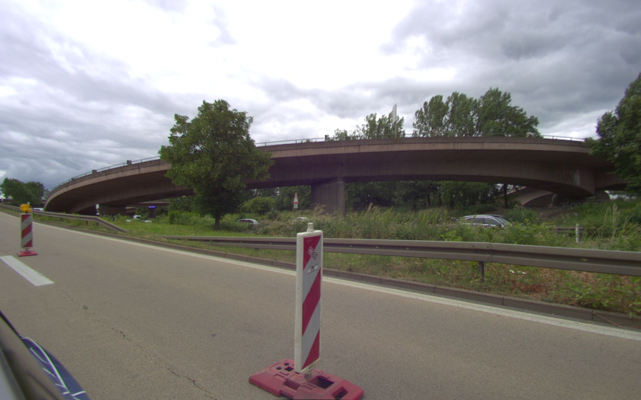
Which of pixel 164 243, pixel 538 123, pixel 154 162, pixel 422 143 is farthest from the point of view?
pixel 538 123

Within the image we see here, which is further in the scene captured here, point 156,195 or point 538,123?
point 538,123

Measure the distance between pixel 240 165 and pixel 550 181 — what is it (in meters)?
38.6

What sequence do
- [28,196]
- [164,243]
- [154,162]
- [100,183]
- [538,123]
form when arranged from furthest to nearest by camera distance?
[28,196]
[538,123]
[100,183]
[154,162]
[164,243]

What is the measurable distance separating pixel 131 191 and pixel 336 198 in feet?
90.8

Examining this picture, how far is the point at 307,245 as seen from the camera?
7998mm

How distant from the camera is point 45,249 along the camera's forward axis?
37.3ft

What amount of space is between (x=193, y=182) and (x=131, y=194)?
3168 centimetres

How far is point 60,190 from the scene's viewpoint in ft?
159

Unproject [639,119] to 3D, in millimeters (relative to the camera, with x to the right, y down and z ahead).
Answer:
(30835, -7343, 31737)

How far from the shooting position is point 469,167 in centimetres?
3599

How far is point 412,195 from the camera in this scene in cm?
5515

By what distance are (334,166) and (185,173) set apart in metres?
20.4

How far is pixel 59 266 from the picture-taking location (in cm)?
806

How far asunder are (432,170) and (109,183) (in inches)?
1514

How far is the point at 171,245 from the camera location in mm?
11575

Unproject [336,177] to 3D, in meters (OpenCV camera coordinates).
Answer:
(2.12, -2.18, 34.77)

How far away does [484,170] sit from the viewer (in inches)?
1434

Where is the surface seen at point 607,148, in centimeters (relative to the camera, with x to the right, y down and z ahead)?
(2807, -473, 3207)

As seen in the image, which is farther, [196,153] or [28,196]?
[28,196]

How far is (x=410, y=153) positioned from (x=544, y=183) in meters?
21.9

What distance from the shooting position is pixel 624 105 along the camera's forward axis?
100 feet

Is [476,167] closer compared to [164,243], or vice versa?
[164,243]
